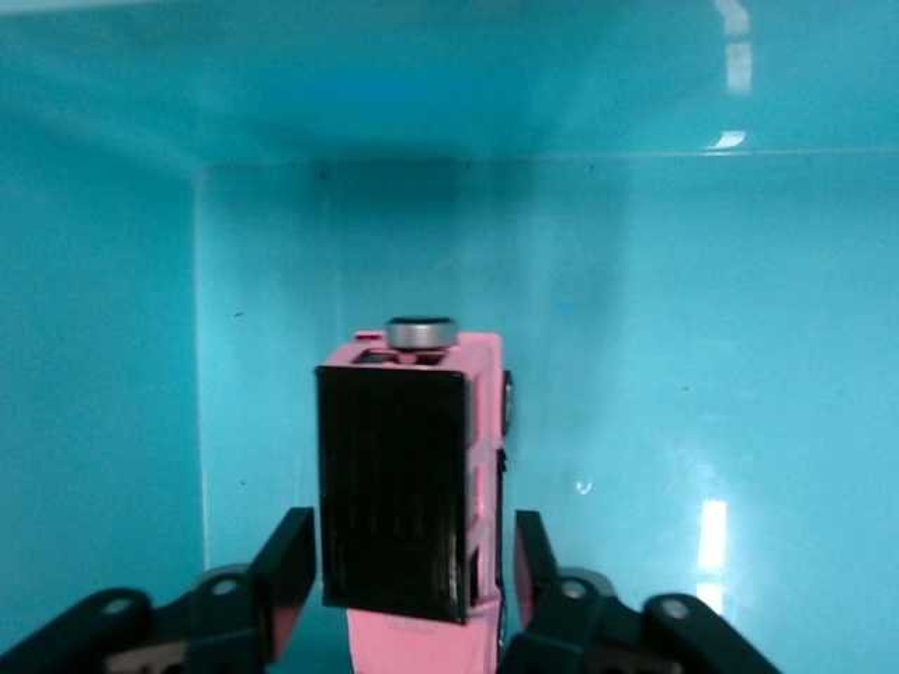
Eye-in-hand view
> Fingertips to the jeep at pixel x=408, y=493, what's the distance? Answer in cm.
My estimate: 3.6 centimeters.
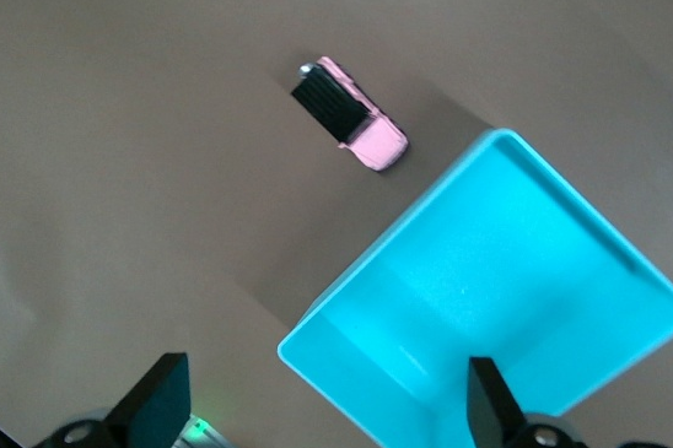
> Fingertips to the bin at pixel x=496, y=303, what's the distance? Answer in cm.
My estimate: 36.4 centimeters.
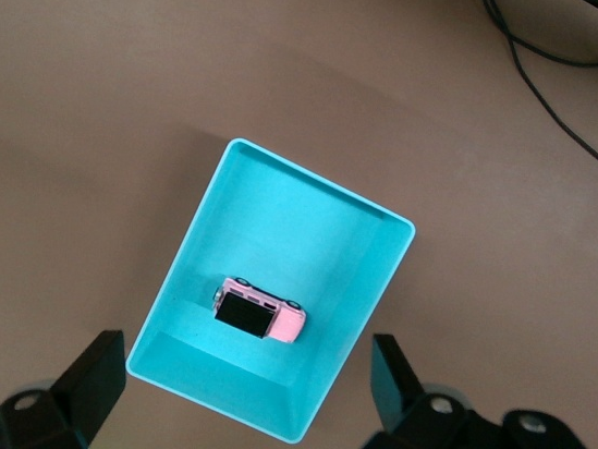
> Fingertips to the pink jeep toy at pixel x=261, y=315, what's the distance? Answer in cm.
My estimate: 38.6 centimeters.
